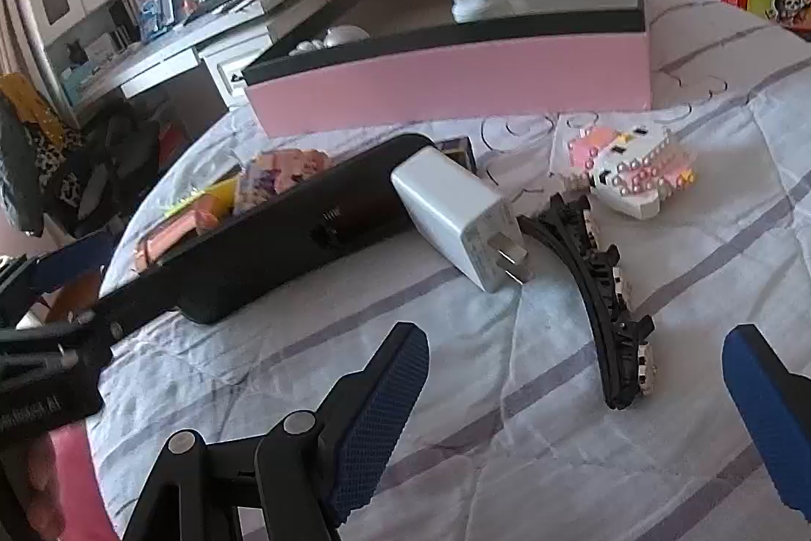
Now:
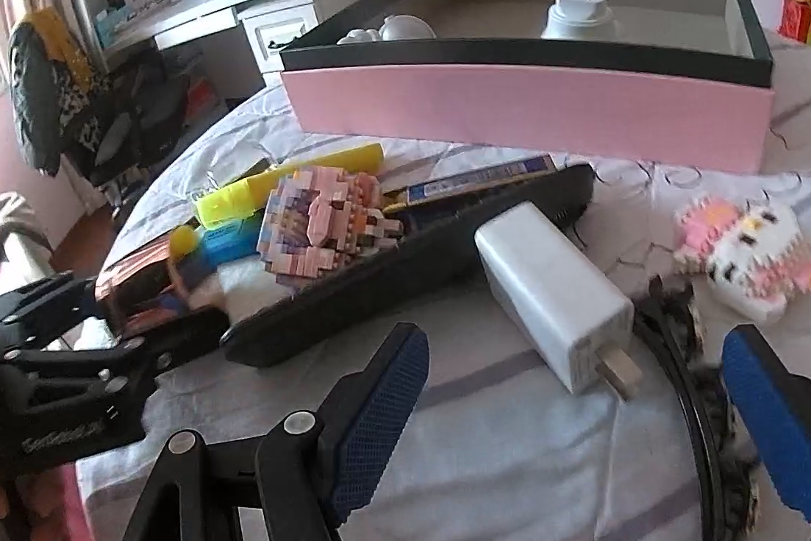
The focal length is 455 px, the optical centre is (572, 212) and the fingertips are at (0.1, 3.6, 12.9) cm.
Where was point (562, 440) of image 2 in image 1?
[474, 328]
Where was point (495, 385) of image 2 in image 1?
[422, 295]
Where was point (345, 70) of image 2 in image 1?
[296, 76]
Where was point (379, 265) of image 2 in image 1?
[304, 198]
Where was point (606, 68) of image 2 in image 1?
[503, 38]
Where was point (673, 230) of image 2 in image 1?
[566, 158]
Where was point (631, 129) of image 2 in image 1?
[535, 88]
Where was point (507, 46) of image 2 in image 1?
[423, 33]
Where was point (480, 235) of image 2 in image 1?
[394, 175]
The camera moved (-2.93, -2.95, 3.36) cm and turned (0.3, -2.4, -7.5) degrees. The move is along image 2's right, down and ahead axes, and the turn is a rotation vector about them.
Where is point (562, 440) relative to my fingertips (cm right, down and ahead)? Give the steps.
In image 1: (474, 328)
Lens distortion: too large to triangulate
Depth ~ 11.9 cm
Right of the camera ~ -0.3 cm
Down from the camera ~ 6.5 cm
From the fingertips = (right, down, depth) - fingertips = (-0.3, 6.5, 11.9) - (0.1, 3.6, 12.9) = (-0.4, 2.9, -1.0) cm
Is that point where the fingertips would close? no
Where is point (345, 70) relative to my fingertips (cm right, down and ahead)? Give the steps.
In image 1: (296, 76)
Lens distortion: too large to triangulate
Depth ~ 21.9 cm
Right of the camera ~ -12.5 cm
Down from the camera ~ -7.8 cm
From the fingertips = (right, down, depth) - fingertips = (-12.5, -7.8, 21.9) - (0.1, 3.6, 12.9) = (-12.6, -11.4, 9.0) cm
Is that point where the fingertips would close? no
